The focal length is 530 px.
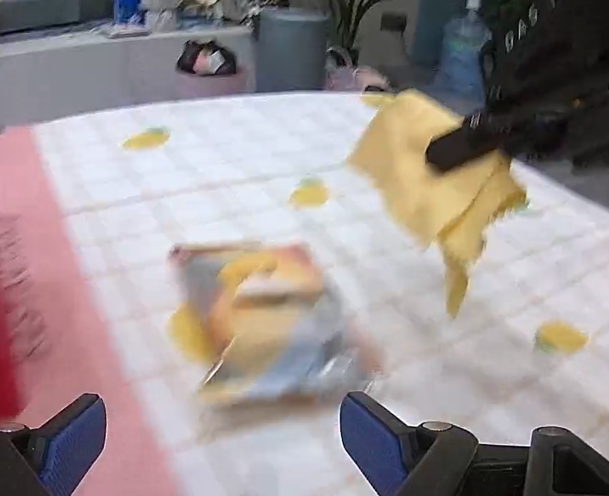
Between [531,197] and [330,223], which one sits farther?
[531,197]

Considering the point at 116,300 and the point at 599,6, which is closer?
the point at 599,6

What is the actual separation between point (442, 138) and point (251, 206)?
20.0cm

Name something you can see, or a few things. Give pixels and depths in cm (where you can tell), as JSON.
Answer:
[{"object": "crinkled snack packet", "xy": [270, 327]}, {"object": "yellow cloth", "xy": [426, 197], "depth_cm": 23.8}]

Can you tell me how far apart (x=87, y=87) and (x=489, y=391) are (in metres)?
1.583

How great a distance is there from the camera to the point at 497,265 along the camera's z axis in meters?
0.366

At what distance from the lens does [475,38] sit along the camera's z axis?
7.736ft

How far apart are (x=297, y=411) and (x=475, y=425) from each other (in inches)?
3.43

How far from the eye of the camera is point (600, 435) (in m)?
0.235

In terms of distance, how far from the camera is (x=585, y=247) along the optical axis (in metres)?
0.413

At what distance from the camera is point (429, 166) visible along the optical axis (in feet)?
0.778

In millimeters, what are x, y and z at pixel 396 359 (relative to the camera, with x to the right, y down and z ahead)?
(49, 57, 273)

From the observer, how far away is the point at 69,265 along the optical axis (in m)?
0.309

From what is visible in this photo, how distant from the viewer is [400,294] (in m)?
0.323

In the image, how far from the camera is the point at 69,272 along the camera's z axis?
0.301 m

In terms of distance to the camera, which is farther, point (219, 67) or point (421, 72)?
point (421, 72)

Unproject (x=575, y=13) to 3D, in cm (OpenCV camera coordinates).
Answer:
(8.6, -7.2, 13.8)

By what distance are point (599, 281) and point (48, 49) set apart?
1555 mm
